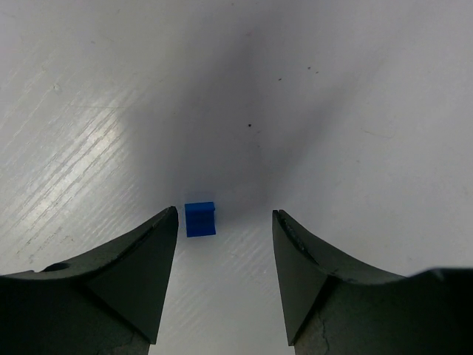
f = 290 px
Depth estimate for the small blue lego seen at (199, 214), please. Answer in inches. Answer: Around 6.1 inches.
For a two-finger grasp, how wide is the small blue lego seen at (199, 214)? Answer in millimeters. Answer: Around 15 millimeters.
